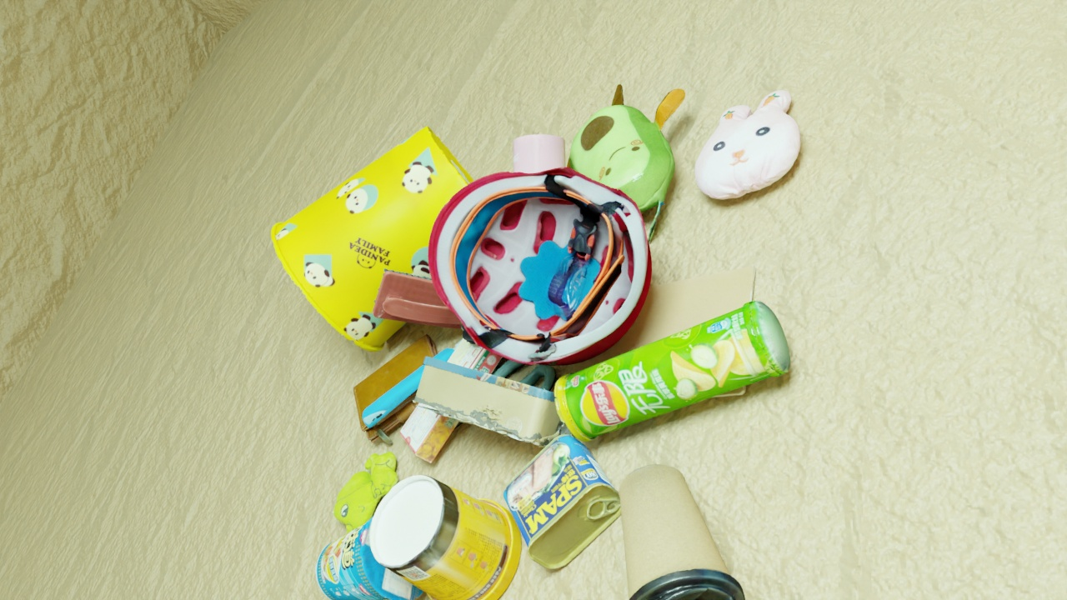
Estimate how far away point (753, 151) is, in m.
0.833
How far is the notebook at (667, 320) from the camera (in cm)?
81.0
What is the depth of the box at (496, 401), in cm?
82.8
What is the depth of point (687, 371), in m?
0.688
